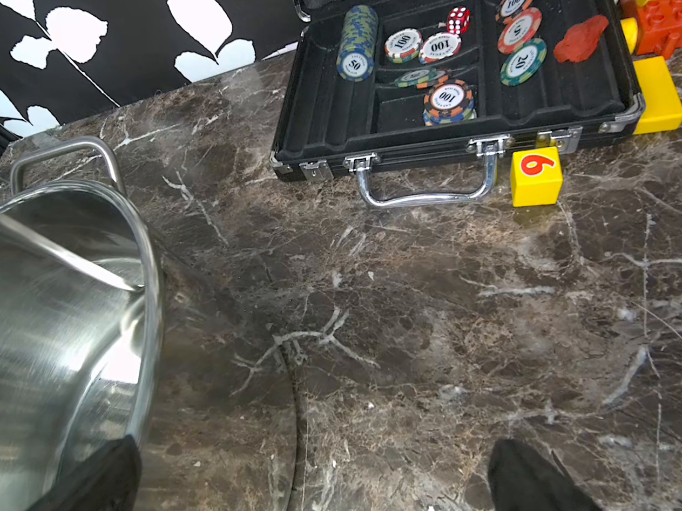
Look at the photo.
[INFO] the black case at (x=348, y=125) left-right relation to gripper: Right
[INFO] up-down alignment to the black case, tool frame: Up by 0.03 m
[INFO] TCP correction for the yellow numbered block at (x=535, y=177): Right by 0.15 m, then up by 0.02 m
[INFO] distance camera to the black case: 0.35 m
[INFO] required lateral move for the pot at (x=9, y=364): Left
